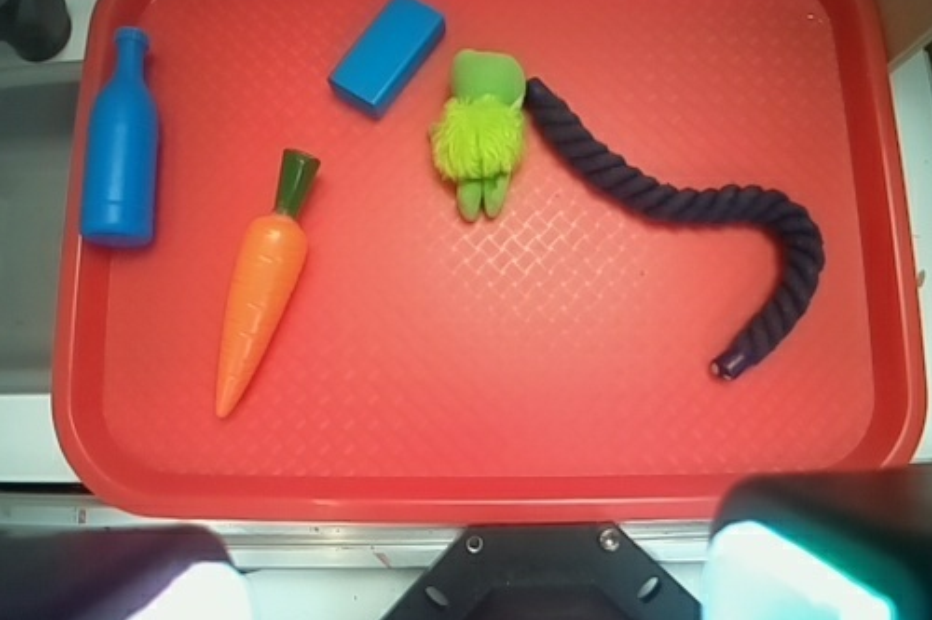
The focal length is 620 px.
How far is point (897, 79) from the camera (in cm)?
33.3
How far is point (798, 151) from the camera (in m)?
0.321
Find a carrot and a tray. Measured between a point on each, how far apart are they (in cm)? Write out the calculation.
Carrot: at (261, 289), depth ≈ 28.9 cm
Tray: at (478, 471), depth ≈ 29.9 cm
Difference across the image ≈ 13.5 cm
Depth difference = 29.9 − 28.9 = 1.0 cm
Straight-line distance = √(difference across the image² + depth difference²) = √(13.5² + 1.0²) = 13.5 cm
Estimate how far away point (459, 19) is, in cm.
32.6
